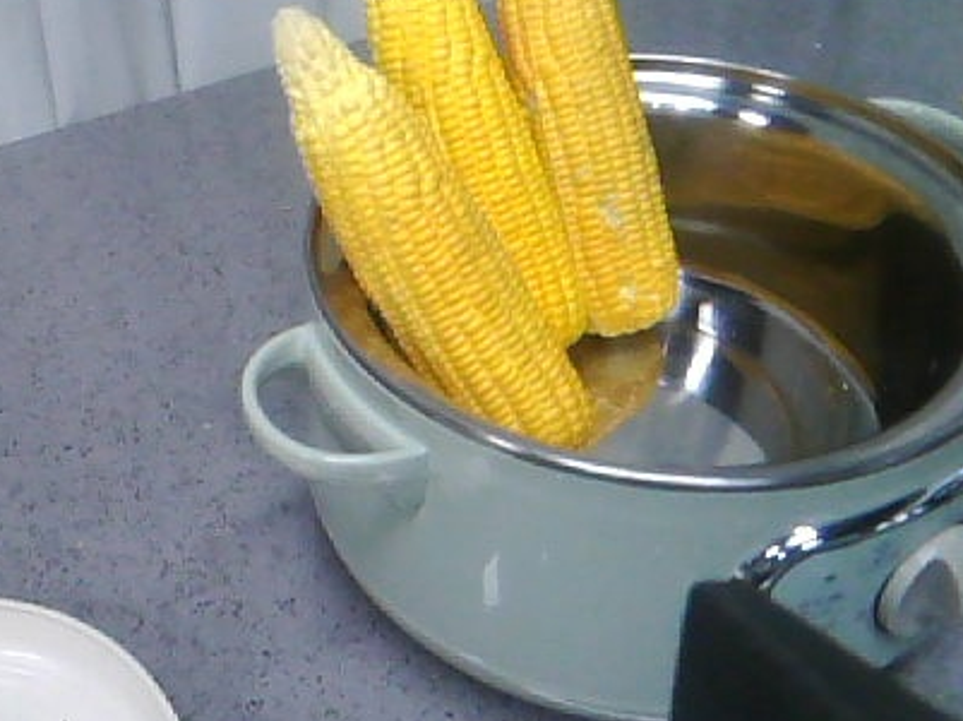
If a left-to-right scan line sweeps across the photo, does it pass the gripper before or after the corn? before
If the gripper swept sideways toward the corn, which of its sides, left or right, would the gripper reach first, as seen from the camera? left
